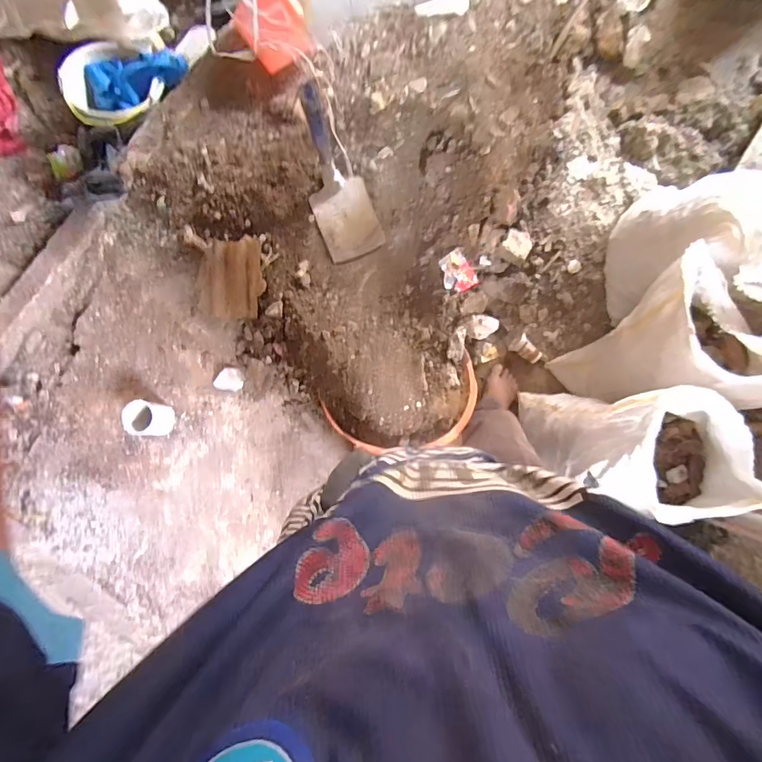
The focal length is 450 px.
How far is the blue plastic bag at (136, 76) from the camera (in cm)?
126.6
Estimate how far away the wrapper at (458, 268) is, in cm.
130.8
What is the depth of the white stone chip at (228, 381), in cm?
141.8
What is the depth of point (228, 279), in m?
1.345
